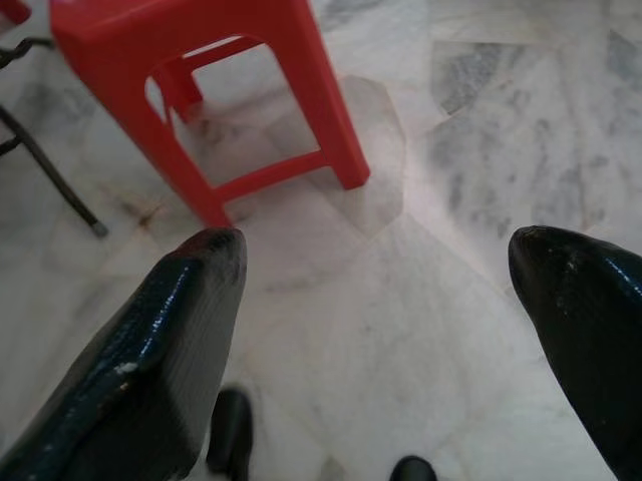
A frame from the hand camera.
<question>Estimate depth: the surface at (x=619, y=40). [cm] Roughly is fine.</question>
<answer>82</answer>
<question>Estimate depth: the surface at (x=373, y=220). [cm] Roughly is fine.</question>
<answer>77</answer>
<question>Estimate depth: the surface at (x=469, y=344). [cm] Roughly is fine.</question>
<answer>66</answer>
<question>Estimate depth: the surface at (x=341, y=386). [cm] Roughly is fine.</question>
<answer>68</answer>
<question>Estimate depth: the surface at (x=532, y=299). [cm] Roughly is fine.</question>
<answer>9</answer>
<question>Estimate depth: the surface at (x=108, y=190). [cm] Roughly is fine.</question>
<answer>91</answer>
